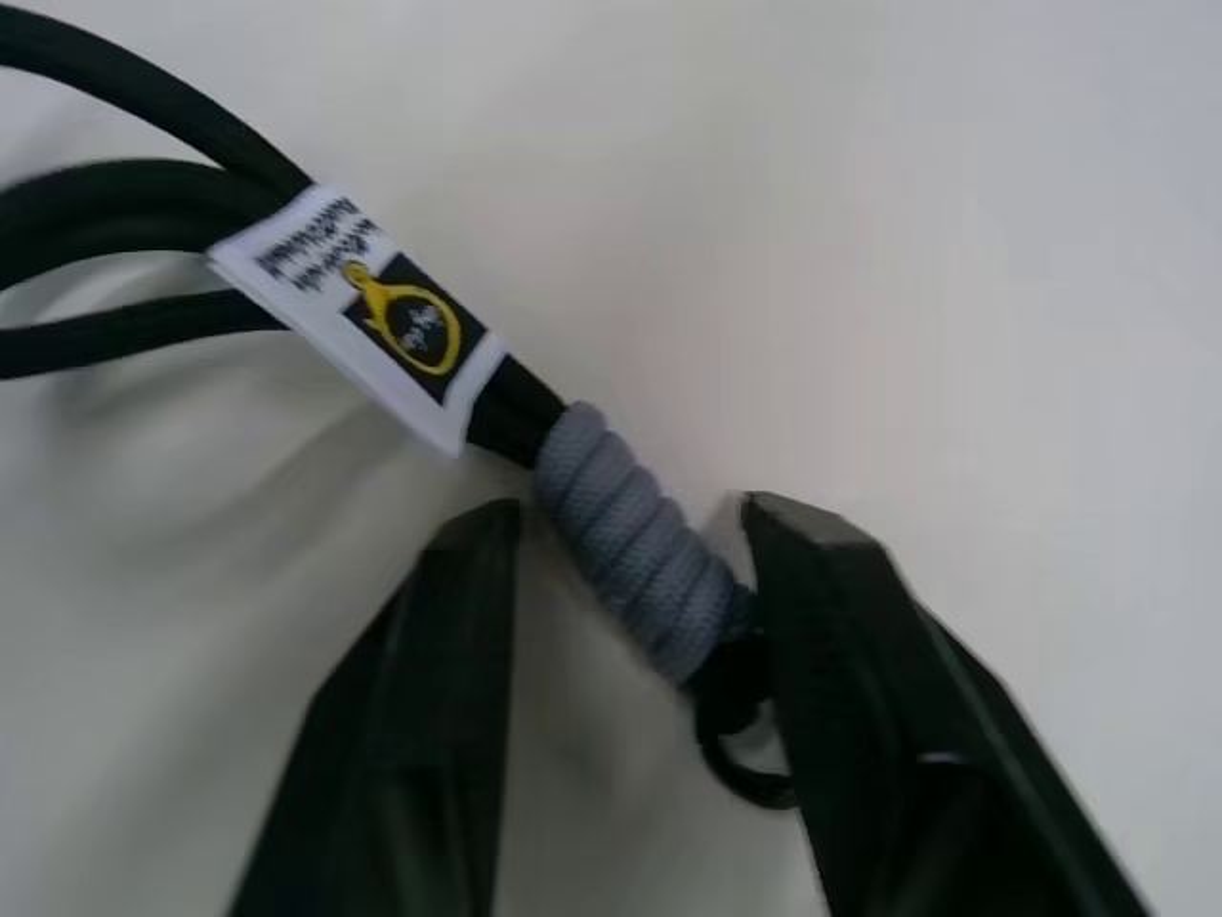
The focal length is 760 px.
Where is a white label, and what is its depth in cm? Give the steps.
Location: (319, 266)
Opposite edges: (264, 221), (478, 393)
Size in the image = √((478 - 264)² + (393 - 221)²) = 275 px
True size ≈ 2.9 cm
Depth = focal length × true size / size in the image = 760 × 2.9 / 275 = 8.0 cm
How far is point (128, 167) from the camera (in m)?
0.081
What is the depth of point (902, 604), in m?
0.068
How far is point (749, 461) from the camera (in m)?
0.107
